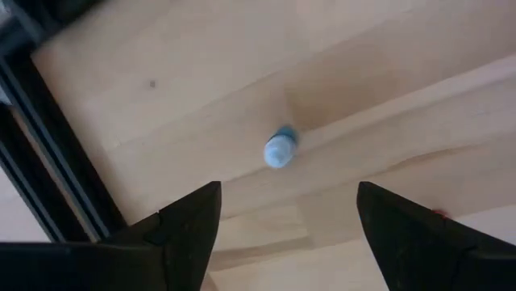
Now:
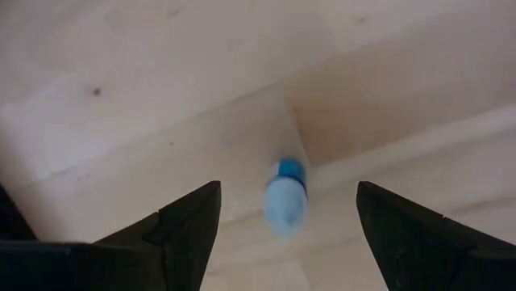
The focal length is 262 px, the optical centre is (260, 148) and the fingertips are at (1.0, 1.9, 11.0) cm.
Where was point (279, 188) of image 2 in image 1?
[274, 141]
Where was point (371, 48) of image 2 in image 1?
[339, 46]
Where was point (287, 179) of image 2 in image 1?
[281, 136]
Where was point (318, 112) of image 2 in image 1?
[304, 92]
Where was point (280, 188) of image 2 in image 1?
[276, 141]
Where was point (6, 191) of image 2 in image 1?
[89, 158]
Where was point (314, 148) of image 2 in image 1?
[303, 117]
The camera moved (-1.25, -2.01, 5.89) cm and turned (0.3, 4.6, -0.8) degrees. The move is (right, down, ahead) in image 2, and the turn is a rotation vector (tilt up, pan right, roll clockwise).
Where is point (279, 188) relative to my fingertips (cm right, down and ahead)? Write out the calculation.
Match in image 1: (274, 141)
Lens distortion: small
Without the rotation = (274, 141) rotated by (-0.3, -4.6, 0.8) degrees = (253, 142)
Disparity in y = 142 − 188 = -46 px
Pixels from centre = 142 − 148 = -6 px
Depth = (focal length × move down − pixels from centre × move ahead) / disparity = (262 × (-2.01) − (-6) × 5.89) / (-46) = (-526.62 − (-35.34)) / (-46) = -491.28 / (-46) = 10.7 cm
Right of the camera = (x − centre x) × depth / focal length = (279 − 260) × 10.7 / 262 = 0.8 cm
Down from the camera = (y − centre y) × depth / focal length = (188 − 148) × 10.7 / 262 = 1.6 cm
Offset = (right, down, depth) − fingertips = (0.8, 1.6, 10.7) − (1.0, 1.9, 11.0) = (-0.2, -0.3, -0.3) cm
Between the fingers? yes
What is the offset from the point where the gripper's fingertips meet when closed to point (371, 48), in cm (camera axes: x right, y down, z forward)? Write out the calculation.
Match in image 1: (339, 46)
Lens distortion: small
Without the rotation = (339, 46) rotated by (-0.3, -4.6, 0.8) degrees = (318, 51)
Disparity in x = 318 − 371 = -53 px
Pixels from centre = 318 − 260 = 58 px
Depth = (focal length × move right − pixels from centre × move ahead) / disparity = (262 × (-1.25) − 58 × 5.89) / (-53) = (-327.5 − 341.62) / (-53) = -669.12 / (-53) = 12.6 cm
Right of the camera = (x − centre x) × depth / focal length = (371 − 260) × 12.6 / 262 = 5.3 cm
Down from the camera = (y − centre y) × depth / focal length = (48 − 148) × 12.6 / 262 = -4.8 cm
Offset = (right, down, depth) − fingertips = (5.3, -4.8, 12.6) − (1.0, 1.9, 11.0) = (4.3, -6.7, 1.6) cm
Between the fingers? no
